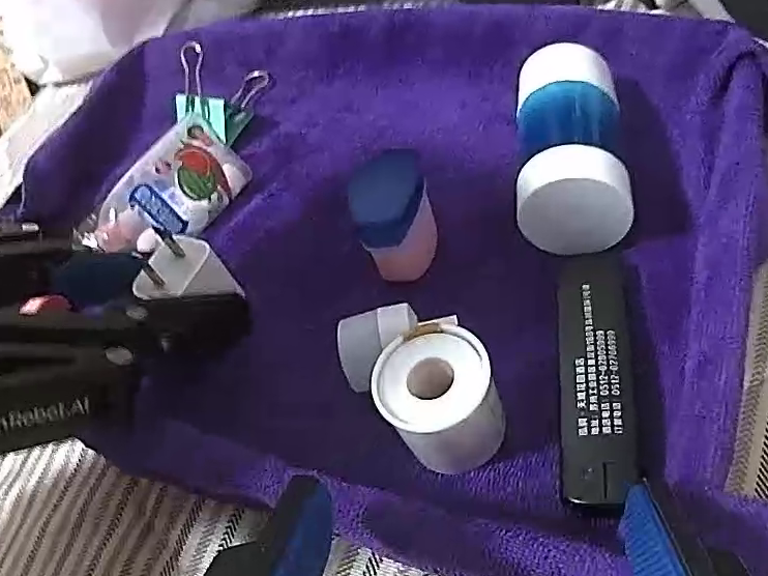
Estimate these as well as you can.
- Would a hand coming straight in from the right edge of the frame pass the white paper roll near [434, 382]'s horizontal position before reaching the small white cap near [571, 191]'s? Answer in JSON.
- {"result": "no"}
- Dragging the mouse pointer from the white paper roll near [434, 382] to the small white cap near [571, 191] in this image, which way would it move, left or right? Answer in JSON.
- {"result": "right"}
